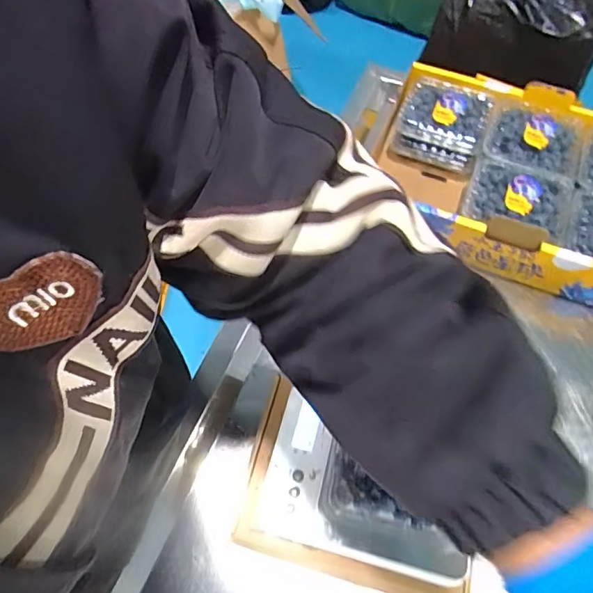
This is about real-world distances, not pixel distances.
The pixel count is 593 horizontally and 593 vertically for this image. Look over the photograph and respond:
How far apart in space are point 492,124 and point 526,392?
566mm

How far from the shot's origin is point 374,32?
2.31 meters

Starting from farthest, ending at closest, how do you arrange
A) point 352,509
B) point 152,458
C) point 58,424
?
point 352,509, point 152,458, point 58,424

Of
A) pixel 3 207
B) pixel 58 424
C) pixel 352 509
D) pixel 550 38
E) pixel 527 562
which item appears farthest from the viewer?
pixel 550 38

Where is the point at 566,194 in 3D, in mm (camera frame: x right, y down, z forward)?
(359, -136, 634)

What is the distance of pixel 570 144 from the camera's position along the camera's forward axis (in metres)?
0.67

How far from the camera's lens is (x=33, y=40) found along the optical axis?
0.13 m

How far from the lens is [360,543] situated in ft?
1.29

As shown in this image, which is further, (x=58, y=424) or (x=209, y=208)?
(x=209, y=208)

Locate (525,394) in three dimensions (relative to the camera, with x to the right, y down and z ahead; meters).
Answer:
(0.099, 0.042, 0.206)

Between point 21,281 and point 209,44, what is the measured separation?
131mm

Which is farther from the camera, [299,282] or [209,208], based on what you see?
[299,282]

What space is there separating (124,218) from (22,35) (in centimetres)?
6.2

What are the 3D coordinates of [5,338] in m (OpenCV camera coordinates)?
(-0.098, 0.014, 0.160)

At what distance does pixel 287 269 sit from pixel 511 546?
15.6cm

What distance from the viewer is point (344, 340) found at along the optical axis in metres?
0.24

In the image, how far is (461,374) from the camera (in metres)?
0.21

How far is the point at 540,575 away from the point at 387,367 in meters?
0.10

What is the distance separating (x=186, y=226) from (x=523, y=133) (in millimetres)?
615

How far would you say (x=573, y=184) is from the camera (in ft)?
2.11

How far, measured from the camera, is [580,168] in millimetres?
650

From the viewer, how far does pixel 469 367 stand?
0.21 metres

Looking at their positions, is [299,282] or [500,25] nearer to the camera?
[299,282]
